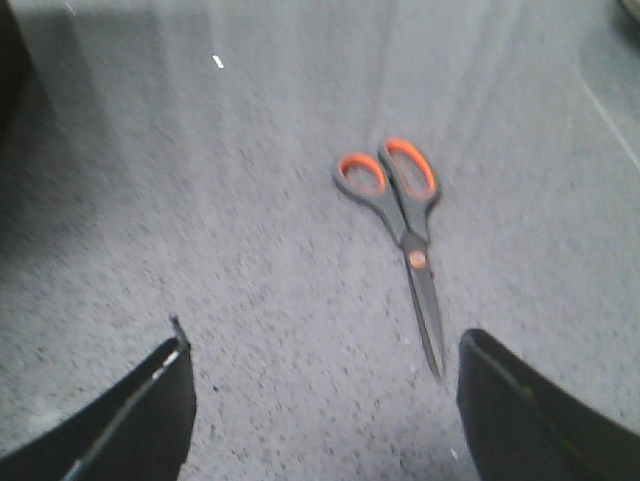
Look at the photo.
1. Find the distance between the scissors at pixel x=398, y=232 and the desk at pixel x=251, y=304. Report lengths in meters.
0.112 meters
2. Determine whether the point at x=70, y=440 or the scissors at pixel x=398, y=232 is closer to the camera.
the point at x=70, y=440
3. Please compute the straight-line distance between the point at x=578, y=77 and the point at x=277, y=156. Report lengths in meters.
0.309 meters
4. closer to camera: the desk at pixel x=251, y=304 or the point at x=277, y=156?
the desk at pixel x=251, y=304
5. distance the point at x=535, y=287 and the point at x=253, y=284
Report lengths in meters.
0.187 meters
6. is the point at x=535, y=287 behind the point at x=578, y=77 depth-wise
Yes or no?
no
